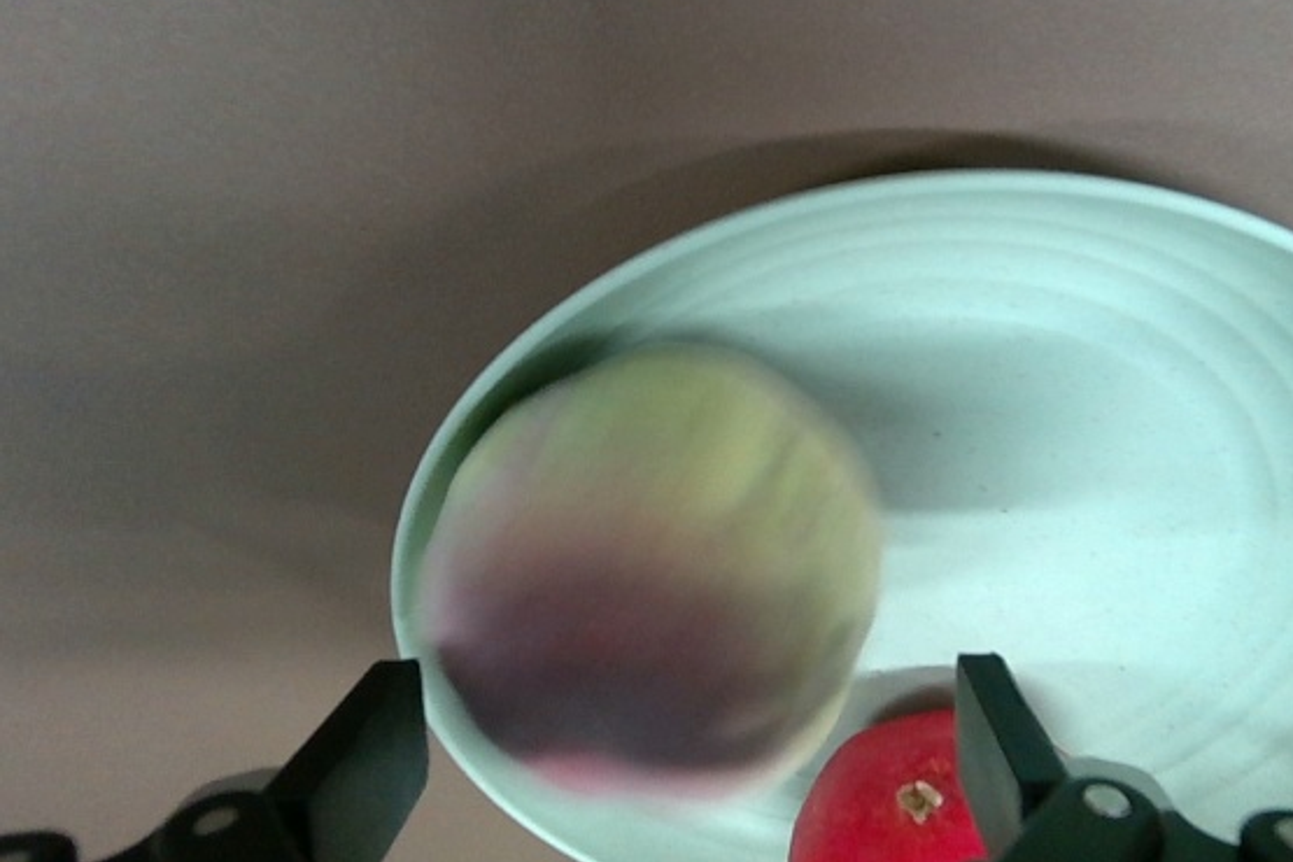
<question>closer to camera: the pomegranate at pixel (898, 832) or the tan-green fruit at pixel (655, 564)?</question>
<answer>tan-green fruit</answer>
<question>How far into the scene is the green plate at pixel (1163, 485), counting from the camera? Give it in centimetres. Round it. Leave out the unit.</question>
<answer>19</answer>
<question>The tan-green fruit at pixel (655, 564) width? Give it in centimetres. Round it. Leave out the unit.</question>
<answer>8</answer>
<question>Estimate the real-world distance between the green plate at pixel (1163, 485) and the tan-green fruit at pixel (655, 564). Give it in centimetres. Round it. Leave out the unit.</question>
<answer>11</answer>
